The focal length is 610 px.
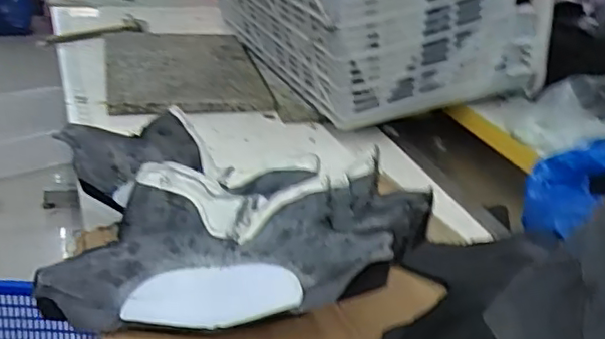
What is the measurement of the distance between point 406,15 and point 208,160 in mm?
368

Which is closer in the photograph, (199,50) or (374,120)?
(374,120)

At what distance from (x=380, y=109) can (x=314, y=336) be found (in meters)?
0.46

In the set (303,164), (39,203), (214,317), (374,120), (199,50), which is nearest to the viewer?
(214,317)

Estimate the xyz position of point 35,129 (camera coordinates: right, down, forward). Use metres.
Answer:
(-0.893, -0.133, 2.062)

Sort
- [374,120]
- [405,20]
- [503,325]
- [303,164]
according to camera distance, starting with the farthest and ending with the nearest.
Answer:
[374,120] > [405,20] > [303,164] > [503,325]

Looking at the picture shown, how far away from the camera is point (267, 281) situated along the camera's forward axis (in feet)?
2.00

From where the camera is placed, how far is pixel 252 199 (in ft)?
2.42

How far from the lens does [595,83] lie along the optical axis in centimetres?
101.2

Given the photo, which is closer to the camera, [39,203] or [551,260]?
[551,260]

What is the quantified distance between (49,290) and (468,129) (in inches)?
29.12

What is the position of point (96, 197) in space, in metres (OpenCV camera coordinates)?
(-0.266, 0.036, 0.796)

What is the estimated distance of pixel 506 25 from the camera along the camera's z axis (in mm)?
978

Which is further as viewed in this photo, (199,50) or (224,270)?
(199,50)

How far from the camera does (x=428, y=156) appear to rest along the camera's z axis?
1128 mm

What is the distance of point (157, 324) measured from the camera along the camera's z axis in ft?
2.01

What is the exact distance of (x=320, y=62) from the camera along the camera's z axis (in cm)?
100.0

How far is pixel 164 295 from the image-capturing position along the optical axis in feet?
2.06

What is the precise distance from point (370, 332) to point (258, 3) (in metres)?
0.73

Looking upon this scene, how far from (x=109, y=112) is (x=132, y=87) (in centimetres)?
9.2

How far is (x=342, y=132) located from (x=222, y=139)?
0.682ft

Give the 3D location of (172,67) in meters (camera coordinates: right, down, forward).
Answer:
(-0.251, -0.196, 1.188)

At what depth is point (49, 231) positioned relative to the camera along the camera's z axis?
1923 mm
